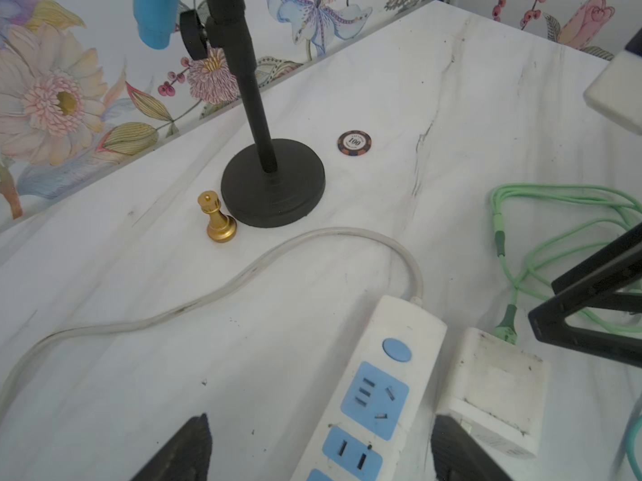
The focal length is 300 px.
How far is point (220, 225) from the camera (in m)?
0.287
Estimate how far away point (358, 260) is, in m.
0.278
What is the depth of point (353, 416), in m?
0.188
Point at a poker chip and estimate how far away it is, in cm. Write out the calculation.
Position in the image: (354, 142)
Endpoints: (337, 143), (371, 143)
Apparent size = 371 - 337 = 34 px
Real size ≈ 4.0 cm
Distance = focal length * real size / apparent size = 300 * 4.0 / 34 = 35.3 cm
